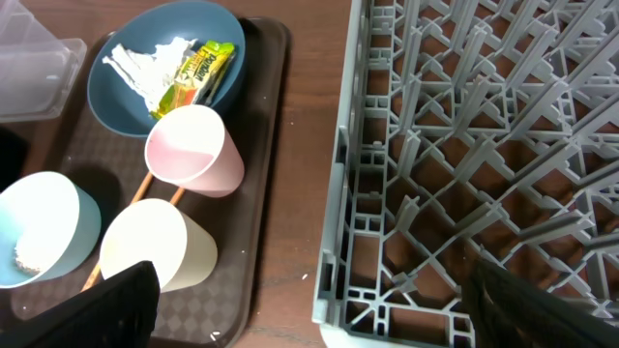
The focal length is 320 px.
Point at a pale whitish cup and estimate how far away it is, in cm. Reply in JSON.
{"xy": [153, 235], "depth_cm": 25.2}
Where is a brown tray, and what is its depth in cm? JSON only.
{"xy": [78, 149], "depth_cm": 40.5}
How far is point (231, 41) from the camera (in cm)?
38.7
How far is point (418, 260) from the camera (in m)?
0.288
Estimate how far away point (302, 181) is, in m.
0.339
